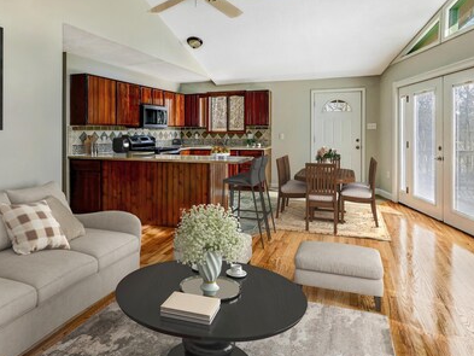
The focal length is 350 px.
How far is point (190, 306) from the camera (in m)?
1.626
